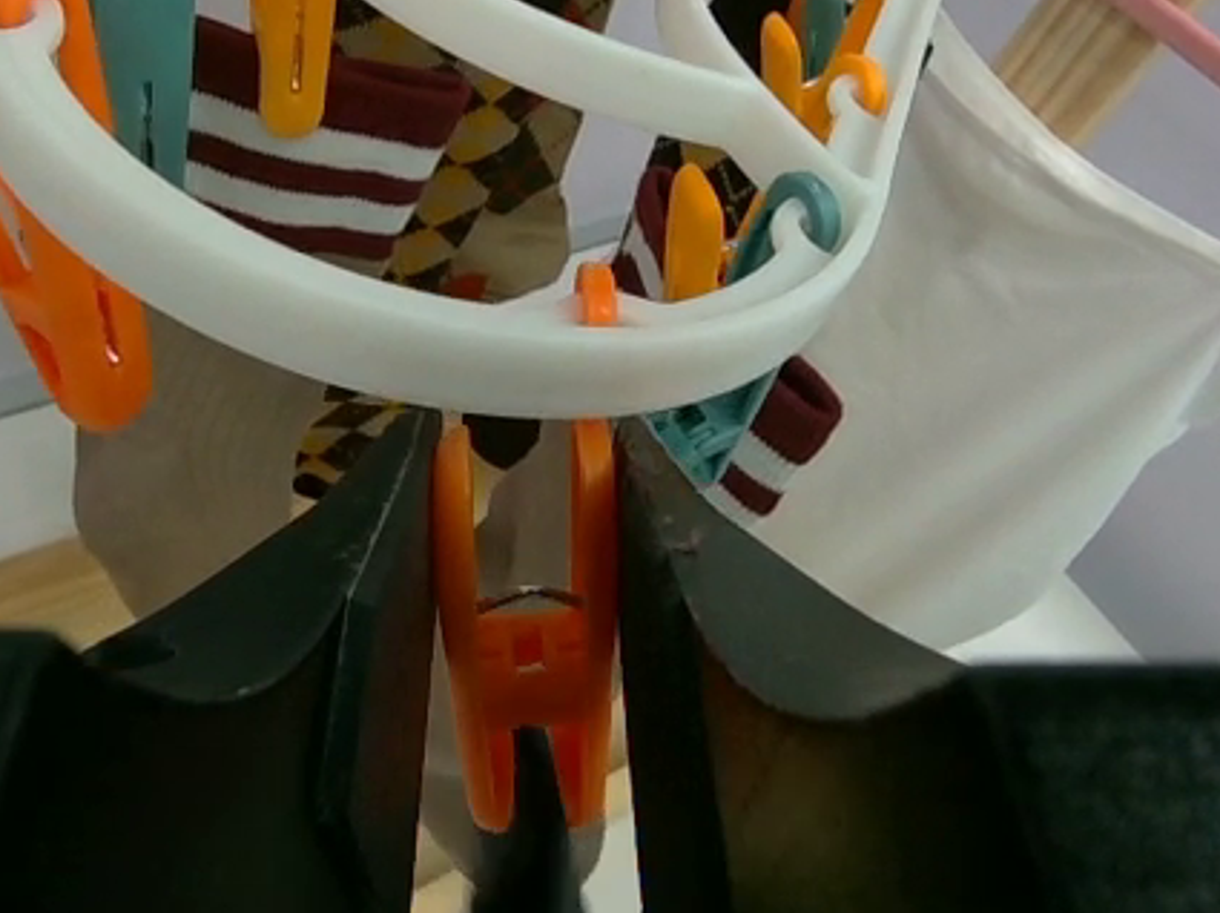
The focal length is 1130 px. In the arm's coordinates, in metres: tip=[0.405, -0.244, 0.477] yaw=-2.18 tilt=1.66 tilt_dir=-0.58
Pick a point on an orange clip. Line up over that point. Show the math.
Orange clip: pixel (521, 658)
Where the gripper would land: (518, 444)
Offset right in the picture: about 0.001 m
Offset up in the picture: about -0.028 m
Picture right, in the arm's axes = (cos(yaw), sin(yaw)) = (cos(-2.18), sin(-2.18)) = (-0.572, -0.820)
Picture up, in the arm's axes = (-sin(yaw), cos(yaw)) = (0.820, -0.572)
Move = offset right * picture right + offset up * picture up = 0.001 * (-0.572, -0.820) + (-0.028) * (0.820, -0.572) = (-0.024, 0.015) m
New position = tip + move = (0.405, -0.244) + (-0.024, 0.015) = (0.381, -0.229) m
Distance to move = sqrt((-0.024)^2 + 0.015^2) = 0.028 m
Lined up already (within 0.02 m)? 0.028 >= 0.02, so no
